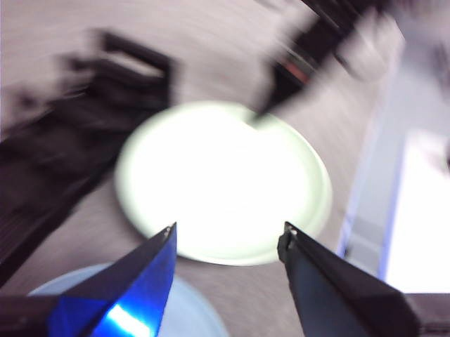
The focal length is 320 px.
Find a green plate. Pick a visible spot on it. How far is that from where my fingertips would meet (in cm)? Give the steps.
Where the fingertips would meet: pixel (232, 245), depth ~ 12.3 cm
Green plate: pixel (226, 183), depth ~ 37.4 cm
Ahead = object depth - fingertip depth = 37.4 - 12.3 = 25.1 cm
Right of the fingertips ~ -0.6 cm
Down from the fingertips ~ -1.2 cm
Distance = sqrt(ahead**2 + right**2 + down**2) = sqrt(25.1**2 + (-0.6)**2 + (-1.2)**2) = 25.1 cm
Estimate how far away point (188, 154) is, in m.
0.390
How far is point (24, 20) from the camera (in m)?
0.524
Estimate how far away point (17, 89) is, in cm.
42.6
